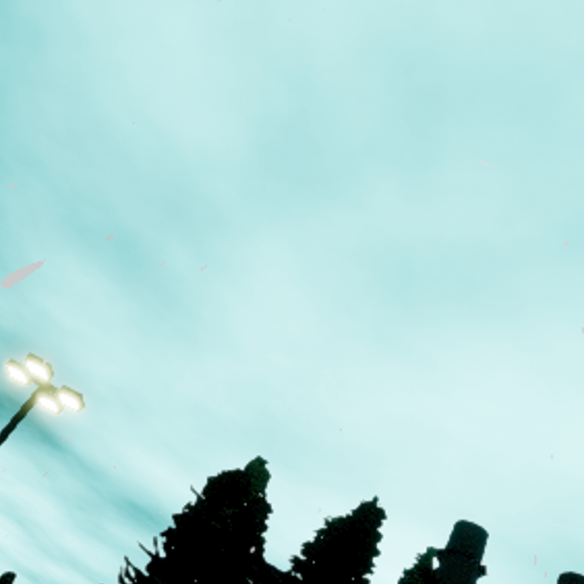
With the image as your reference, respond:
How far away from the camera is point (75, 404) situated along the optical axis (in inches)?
690

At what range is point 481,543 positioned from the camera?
156 ft

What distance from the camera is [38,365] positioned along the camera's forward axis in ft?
55.1

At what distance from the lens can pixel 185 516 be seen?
25536mm

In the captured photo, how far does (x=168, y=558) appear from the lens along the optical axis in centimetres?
2385
